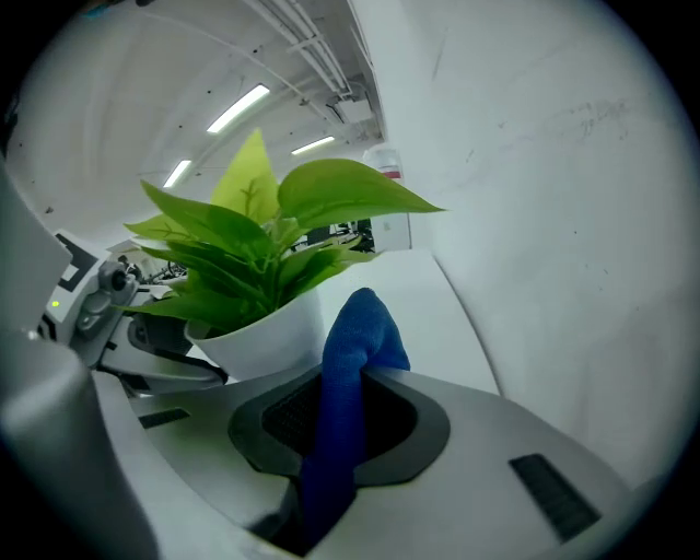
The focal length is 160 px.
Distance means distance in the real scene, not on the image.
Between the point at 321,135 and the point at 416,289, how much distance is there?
5.297 meters

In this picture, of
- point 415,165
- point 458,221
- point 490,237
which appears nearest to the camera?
point 490,237

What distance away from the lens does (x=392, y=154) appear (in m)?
1.026

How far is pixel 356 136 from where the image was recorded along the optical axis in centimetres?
396.3

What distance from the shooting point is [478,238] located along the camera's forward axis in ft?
0.500

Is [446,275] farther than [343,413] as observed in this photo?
Yes

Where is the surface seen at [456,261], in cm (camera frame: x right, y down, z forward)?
(17.5, -2.8, 24.0)

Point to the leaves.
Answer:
[328,197]

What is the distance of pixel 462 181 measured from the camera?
16.7cm

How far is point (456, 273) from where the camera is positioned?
243mm

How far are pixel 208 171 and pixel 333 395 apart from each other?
598.2 cm

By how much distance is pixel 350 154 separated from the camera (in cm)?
425.0

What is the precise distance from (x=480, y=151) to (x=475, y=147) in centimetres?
1.3

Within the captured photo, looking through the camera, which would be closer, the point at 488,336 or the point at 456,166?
the point at 488,336

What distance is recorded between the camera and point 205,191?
12.581 ft

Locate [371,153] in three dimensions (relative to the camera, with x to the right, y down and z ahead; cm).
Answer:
(17.2, -93.3, 105.5)

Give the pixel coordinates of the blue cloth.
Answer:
(354, 329)

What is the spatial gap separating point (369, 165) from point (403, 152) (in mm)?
376

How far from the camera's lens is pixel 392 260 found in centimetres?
40.2
